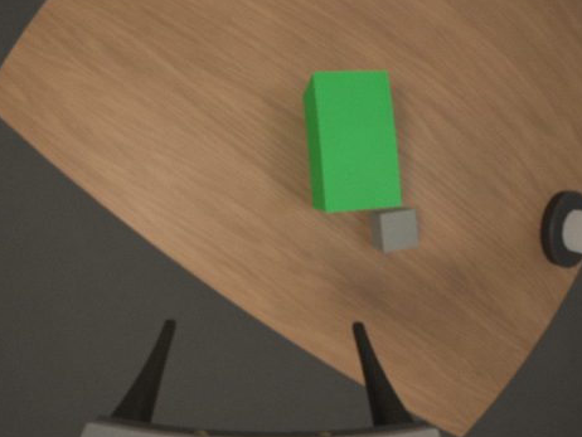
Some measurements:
Q: How far from the camera would you say the block located at <350, 141> is?
1) 46 mm 2) 252 mm 3) 81 mm 4) 143 mm
A: 2)
Q: Roughly how far is the block located at <350, 141> from the surface at <208, 234> in the actual scene?
1) 151 mm 2) 301 mm
A: 1)
Q: Q: distance between the surface at <33, 239> and the surface at <280, 33>?
1) 1240 mm 2) 1910 mm
A: 1)
Q: Where along the depth axis is the surface at <200, 367>, counting from the camera?
1) 1169 mm 2) 704 mm 3) 423 mm
A: 1)
Q: Quick one: the surface at <502, 252> or the surface at <33, 239>, which is farther out from the camera?
1) the surface at <502, 252> 2) the surface at <33, 239>
A: 2)
Q: How far does the surface at <208, 234> lie from the point of view of this shot?
1) 181 mm 2) 317 mm
A: 2)
Q: Where along the depth axis is the surface at <480, 209>, counting from the camera?
1) 338 mm 2) 215 mm
A: 1)
